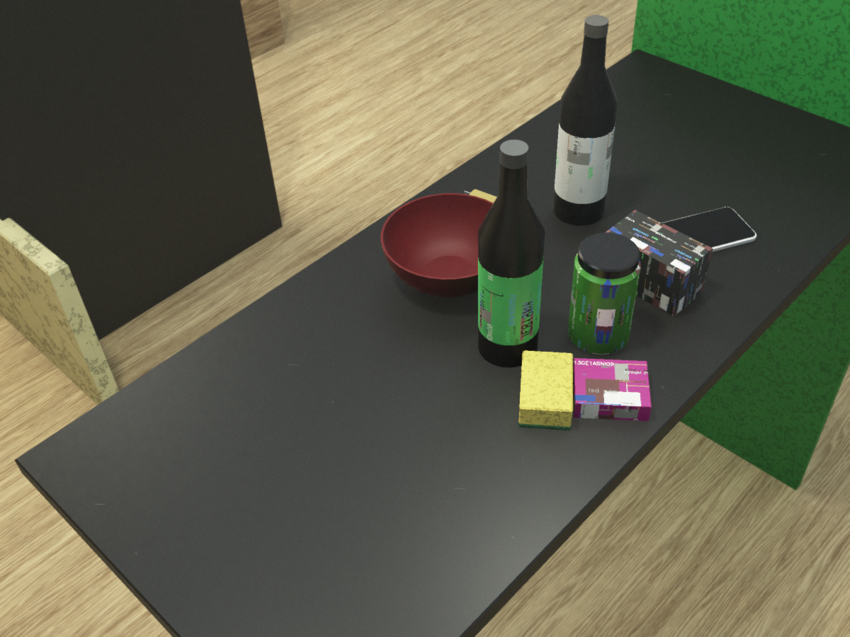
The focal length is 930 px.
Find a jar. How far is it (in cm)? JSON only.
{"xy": [603, 293], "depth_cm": 109.4}
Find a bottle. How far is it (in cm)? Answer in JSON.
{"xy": [586, 133], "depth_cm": 125.0}
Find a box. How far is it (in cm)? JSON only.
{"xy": [666, 262], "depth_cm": 117.8}
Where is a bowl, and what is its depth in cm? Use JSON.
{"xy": [436, 243], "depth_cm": 132.3}
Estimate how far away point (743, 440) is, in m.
2.095
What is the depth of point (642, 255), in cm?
119.8
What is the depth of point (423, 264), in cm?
130.3
